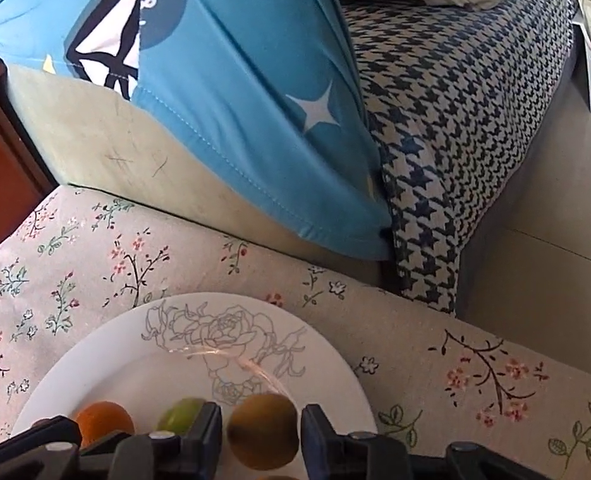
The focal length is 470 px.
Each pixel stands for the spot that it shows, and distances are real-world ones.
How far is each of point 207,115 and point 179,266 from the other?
0.106 metres

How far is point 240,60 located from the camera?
18.8 cm

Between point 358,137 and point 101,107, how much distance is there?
0.541 ft

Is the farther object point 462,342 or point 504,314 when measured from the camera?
point 504,314

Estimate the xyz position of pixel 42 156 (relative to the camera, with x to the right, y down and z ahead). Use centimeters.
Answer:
(-24.5, -9.0, 41.1)

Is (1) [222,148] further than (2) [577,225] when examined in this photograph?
No

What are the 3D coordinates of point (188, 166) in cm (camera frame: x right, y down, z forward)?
(-6.2, -4.4, 26.9)

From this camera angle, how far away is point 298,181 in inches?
9.12

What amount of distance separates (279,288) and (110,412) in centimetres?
11.0

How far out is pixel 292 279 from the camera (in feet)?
0.839

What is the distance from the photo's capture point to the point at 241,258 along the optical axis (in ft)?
0.901

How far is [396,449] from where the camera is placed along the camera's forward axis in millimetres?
87

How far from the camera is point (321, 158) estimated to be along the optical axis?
0.222 meters

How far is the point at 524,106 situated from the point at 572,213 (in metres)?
0.256

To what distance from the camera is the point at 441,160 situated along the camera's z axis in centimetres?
35.0

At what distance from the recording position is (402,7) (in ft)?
1.427

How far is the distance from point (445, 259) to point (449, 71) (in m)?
0.163

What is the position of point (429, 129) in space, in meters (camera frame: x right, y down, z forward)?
(0.101, -0.085, 0.338)

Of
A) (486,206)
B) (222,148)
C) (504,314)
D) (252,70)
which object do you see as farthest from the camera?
(504,314)

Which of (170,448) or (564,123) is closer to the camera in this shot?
(170,448)

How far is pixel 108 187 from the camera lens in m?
0.365

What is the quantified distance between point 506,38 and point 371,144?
335 millimetres

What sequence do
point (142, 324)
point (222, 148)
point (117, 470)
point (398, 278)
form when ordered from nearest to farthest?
point (117, 470) < point (222, 148) < point (142, 324) < point (398, 278)
